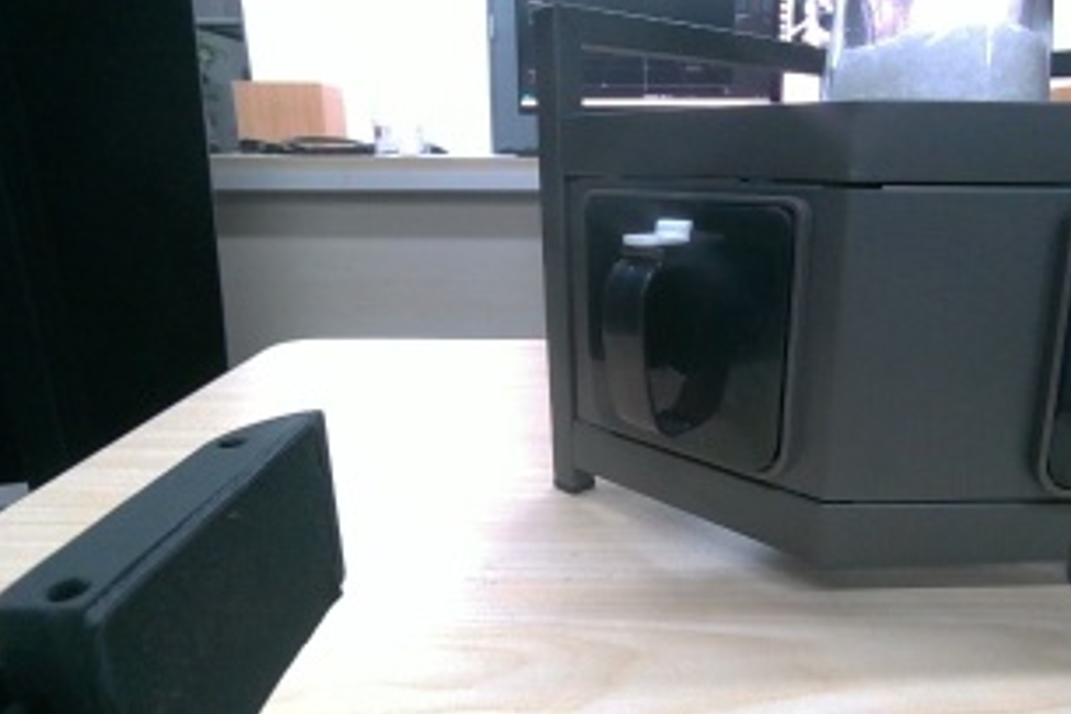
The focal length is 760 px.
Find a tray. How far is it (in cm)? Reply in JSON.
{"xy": [936, 313], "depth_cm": 20.8}
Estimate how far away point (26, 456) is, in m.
1.24
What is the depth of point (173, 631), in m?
0.07
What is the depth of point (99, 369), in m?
1.31
